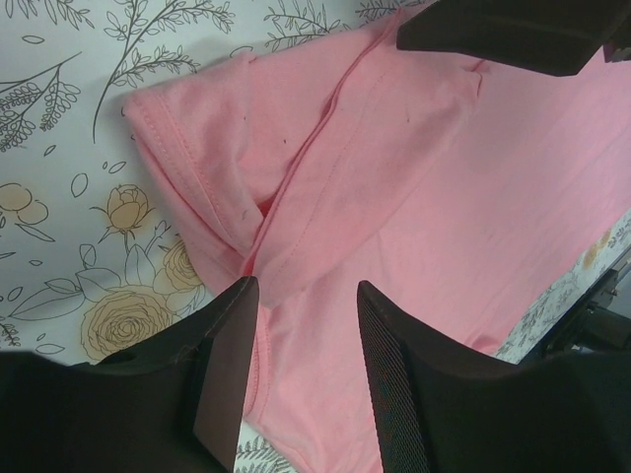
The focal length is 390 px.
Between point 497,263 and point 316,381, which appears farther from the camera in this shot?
point 497,263

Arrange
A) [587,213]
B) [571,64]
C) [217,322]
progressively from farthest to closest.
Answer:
[587,213] → [571,64] → [217,322]

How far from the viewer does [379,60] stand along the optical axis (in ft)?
0.648

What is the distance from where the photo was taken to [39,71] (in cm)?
13.0

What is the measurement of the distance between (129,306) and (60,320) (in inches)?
1.06

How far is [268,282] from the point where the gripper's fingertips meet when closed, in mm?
26

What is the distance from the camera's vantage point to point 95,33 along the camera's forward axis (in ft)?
0.445

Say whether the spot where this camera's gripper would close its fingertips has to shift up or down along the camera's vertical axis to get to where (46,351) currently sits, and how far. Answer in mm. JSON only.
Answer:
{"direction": "down", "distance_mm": 29}

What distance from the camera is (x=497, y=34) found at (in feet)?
0.549

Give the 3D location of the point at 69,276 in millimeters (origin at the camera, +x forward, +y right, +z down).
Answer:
(156, -97, 15)

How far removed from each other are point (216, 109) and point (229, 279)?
3.09 inches

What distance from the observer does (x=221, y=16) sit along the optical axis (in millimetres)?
157

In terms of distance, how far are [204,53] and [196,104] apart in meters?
0.035

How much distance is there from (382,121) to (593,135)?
1.035 ft

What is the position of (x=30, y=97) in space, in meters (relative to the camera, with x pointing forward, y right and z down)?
(0.131, -0.095, -0.049)

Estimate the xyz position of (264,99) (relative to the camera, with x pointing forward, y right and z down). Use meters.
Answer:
(0.162, -0.018, -0.059)

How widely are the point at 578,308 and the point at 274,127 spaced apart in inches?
21.97

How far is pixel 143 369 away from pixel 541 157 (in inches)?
14.95

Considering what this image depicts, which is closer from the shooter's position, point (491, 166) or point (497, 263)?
point (491, 166)

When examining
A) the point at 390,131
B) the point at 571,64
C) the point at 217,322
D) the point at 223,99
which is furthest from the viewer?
the point at 390,131

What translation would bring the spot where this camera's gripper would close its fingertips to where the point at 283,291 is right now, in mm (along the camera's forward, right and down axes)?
(28, -10, 5)

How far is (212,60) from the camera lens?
0.528 feet

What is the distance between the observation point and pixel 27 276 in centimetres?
14.7

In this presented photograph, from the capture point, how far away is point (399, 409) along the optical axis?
0.077 meters

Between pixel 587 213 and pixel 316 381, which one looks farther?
pixel 587 213

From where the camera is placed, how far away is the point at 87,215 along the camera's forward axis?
0.152 metres

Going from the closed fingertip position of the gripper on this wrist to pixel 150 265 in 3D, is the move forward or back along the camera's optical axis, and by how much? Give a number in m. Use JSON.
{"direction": "forward", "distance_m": 0.024}
